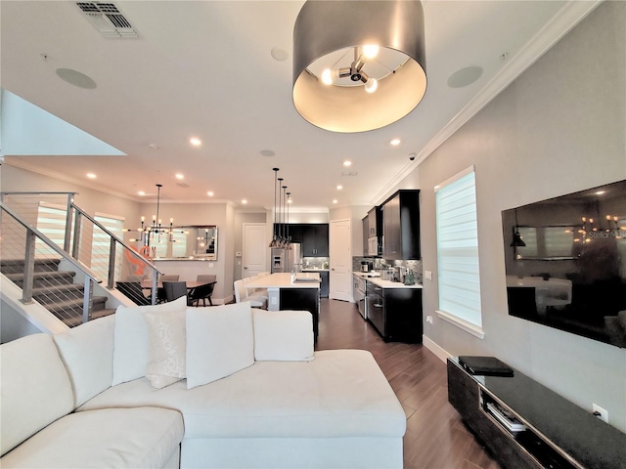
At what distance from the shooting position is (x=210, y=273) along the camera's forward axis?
6.91 metres

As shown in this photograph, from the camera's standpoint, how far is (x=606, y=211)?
129 centimetres

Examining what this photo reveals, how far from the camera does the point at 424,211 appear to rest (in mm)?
3859

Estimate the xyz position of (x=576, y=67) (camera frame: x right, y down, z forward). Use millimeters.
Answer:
(1691, -1070, 1559)

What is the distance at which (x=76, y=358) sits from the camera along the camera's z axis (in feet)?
5.05

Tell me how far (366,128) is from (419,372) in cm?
288

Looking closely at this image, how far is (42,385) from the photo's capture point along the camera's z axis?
130 cm

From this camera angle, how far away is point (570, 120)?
1590mm

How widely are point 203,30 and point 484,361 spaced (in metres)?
3.46

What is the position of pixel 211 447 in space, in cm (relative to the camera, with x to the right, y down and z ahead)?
(-61, 129, 147)

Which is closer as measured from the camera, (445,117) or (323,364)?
(323,364)

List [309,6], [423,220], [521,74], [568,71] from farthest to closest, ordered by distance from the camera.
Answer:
1. [423,220]
2. [521,74]
3. [568,71]
4. [309,6]

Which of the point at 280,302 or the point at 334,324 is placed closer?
the point at 280,302

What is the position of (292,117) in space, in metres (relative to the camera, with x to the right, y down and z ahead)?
(-0.23, -1.33, 2.77)

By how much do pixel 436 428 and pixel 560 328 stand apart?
1211 millimetres

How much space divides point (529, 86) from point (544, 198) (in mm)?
911

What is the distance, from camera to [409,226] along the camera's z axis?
4.09 metres

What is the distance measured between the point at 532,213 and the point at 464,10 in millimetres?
1448

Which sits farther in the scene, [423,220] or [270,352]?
[423,220]

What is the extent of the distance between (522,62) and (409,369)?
3.24 m

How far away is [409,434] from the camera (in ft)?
6.27

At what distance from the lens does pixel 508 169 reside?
2129 mm

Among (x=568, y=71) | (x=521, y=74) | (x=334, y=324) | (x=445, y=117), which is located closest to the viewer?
(x=568, y=71)
